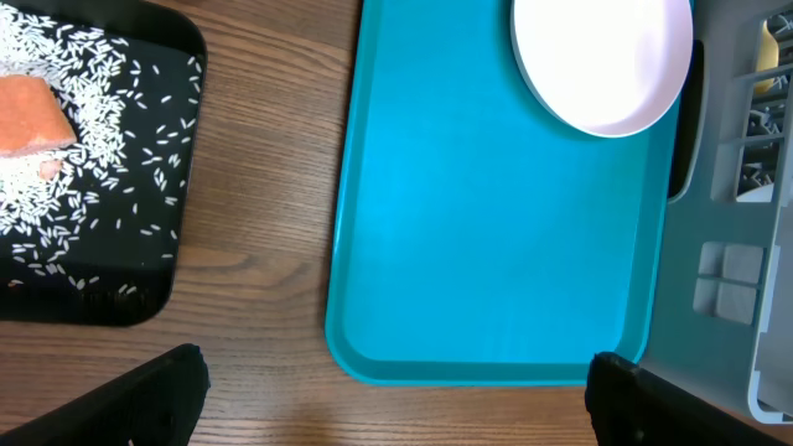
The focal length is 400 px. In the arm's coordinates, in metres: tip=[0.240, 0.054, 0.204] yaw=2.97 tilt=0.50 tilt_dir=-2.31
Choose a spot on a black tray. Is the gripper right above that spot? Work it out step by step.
Black tray: pixel (117, 254)
Spot straight below the gripper: (315, 258)
Gap right in the image: about -0.128 m
Gap up in the image: about 0.005 m
Image right, in the arm's axes = (cos(yaw), sin(yaw)) = (cos(2.97), sin(2.97)) = (-0.985, 0.171)
Image up, in the arm's axes = (-sin(yaw), cos(yaw)) = (-0.171, -0.985)
Move = gap right * image right + gap up * image up = -0.128 * (-0.985, 0.171) + 0.005 * (-0.171, -0.985) = (0.125, -0.027) m
Target = tip + move = (0.240, 0.054) + (0.125, -0.027) = (0.365, 0.027) m
Distance to move = sqrt(0.125^2 + (-0.027)^2) = 0.128 m
Lined up (within 0.02 m)? 0.128 >= 0.02, so no
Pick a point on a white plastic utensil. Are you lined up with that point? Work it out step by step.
White plastic utensil: pixel (601, 50)
Spot straight below the gripper: (315, 258)
Gap right in the image: about 0.250 m
Gap up in the image: about 0.182 m
Image right, in the arm's axes = (cos(yaw), sin(yaw)) = (cos(2.97), sin(2.97)) = (-0.985, 0.171)
Image up, in the arm's axes = (-sin(yaw), cos(yaw)) = (-0.171, -0.985)
Move = gap right * image right + gap up * image up = 0.250 * (-0.985, 0.171) + 0.182 * (-0.171, -0.985) = (-0.277, -0.137) m
Target = tip + move = (0.240, 0.054) + (-0.277, -0.137) = (-0.037, -0.083) m
Distance to move = sqrt((-0.277)^2 + (-0.137)^2) = 0.309 m
Lined up (within 0.02 m)? 0.309 >= 0.02, so no
